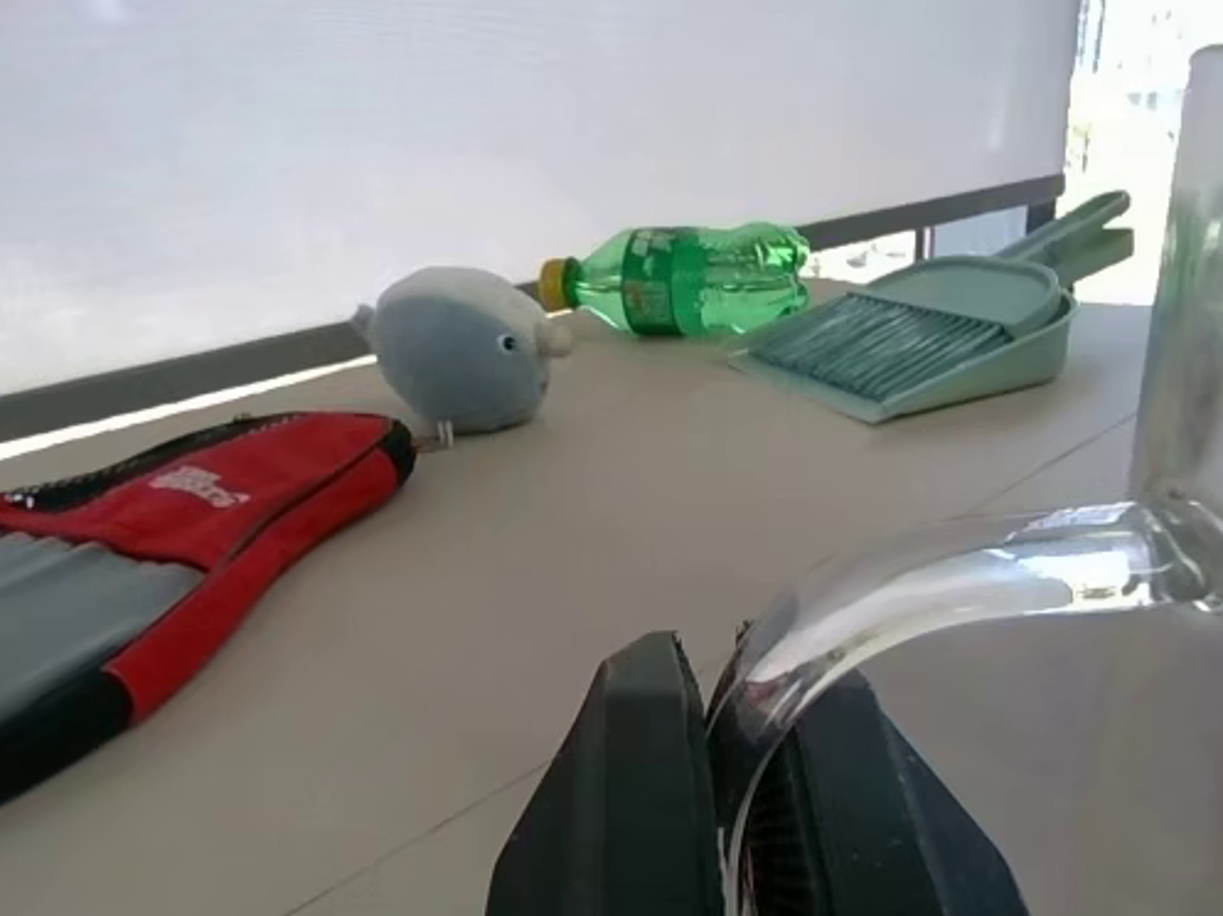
Let me know the length of the green bottle seen at (663, 281). (in inches)
6.1
need width of the green bottle seen at (663, 281)
(in inches)
2.3
Distance of the green bottle seen at (663, 281) from the lens? (in inches)
21.6
